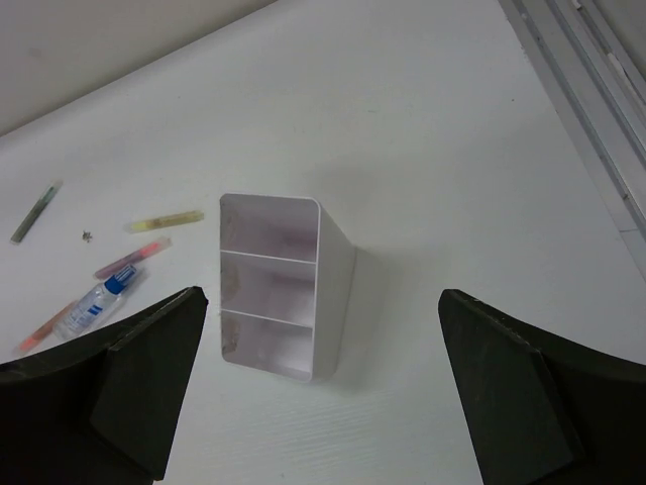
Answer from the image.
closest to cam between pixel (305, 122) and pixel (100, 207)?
Pixel (305, 122).

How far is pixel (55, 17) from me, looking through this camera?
52.5 centimeters.

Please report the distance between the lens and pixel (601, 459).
6.4 centimeters.

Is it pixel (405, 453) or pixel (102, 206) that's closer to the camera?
Pixel (405, 453).

